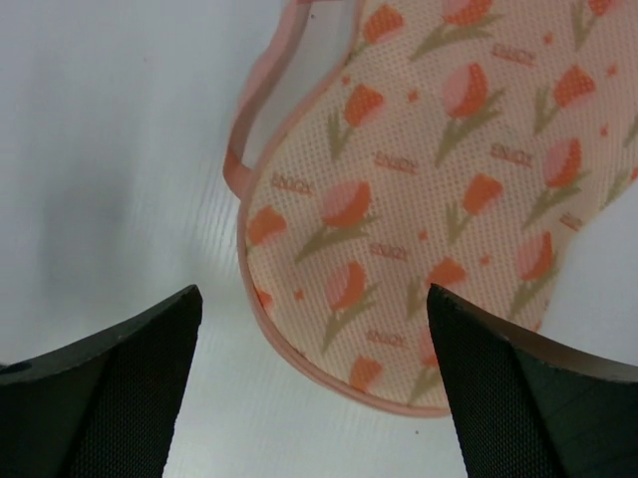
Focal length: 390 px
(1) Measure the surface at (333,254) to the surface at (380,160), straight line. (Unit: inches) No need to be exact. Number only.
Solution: 2
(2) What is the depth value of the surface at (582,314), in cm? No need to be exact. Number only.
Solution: 26
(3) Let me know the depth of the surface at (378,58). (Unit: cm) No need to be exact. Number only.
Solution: 21
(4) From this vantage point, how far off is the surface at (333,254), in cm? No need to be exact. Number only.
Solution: 21
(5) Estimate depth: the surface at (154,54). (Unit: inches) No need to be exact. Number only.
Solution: 10
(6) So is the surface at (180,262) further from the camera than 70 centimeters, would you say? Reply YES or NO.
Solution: NO
